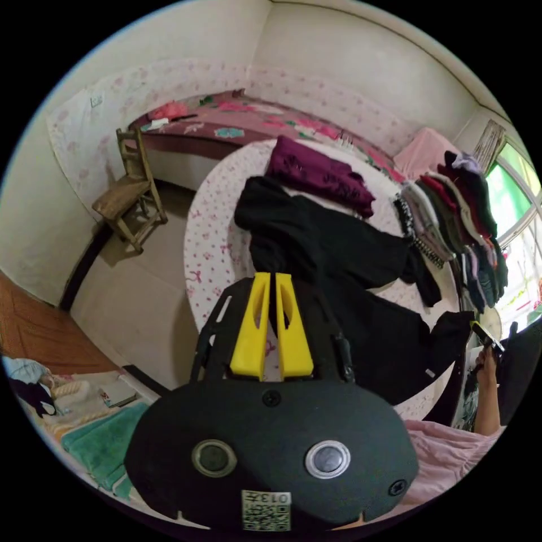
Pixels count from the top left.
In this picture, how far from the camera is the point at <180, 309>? 111.7 cm
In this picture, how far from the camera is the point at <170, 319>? 106.5 cm
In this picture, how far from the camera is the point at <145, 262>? 116.5 cm
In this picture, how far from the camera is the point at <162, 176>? 119.6 cm
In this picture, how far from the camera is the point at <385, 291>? 43.3 cm
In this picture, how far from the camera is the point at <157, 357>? 93.0 cm
